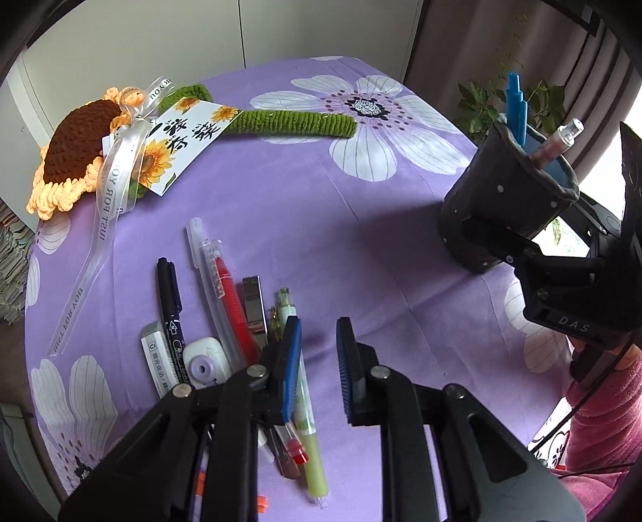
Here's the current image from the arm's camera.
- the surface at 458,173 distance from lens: 211mm.
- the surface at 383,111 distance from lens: 251mm.
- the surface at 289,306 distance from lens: 138mm.
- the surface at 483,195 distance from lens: 117mm.
